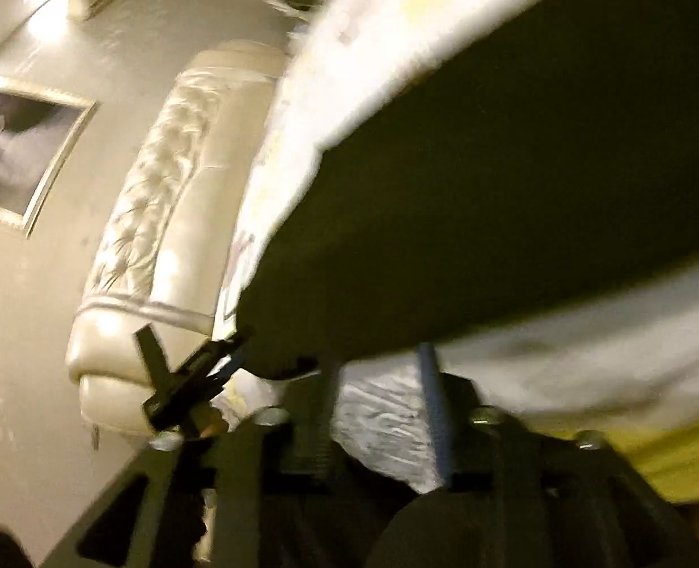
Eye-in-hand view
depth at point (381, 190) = 23.0 cm
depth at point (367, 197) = 24.8 cm
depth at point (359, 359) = 21.8 cm
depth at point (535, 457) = 6.1 cm
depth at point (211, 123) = 143.9 cm
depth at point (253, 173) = 132.5 cm
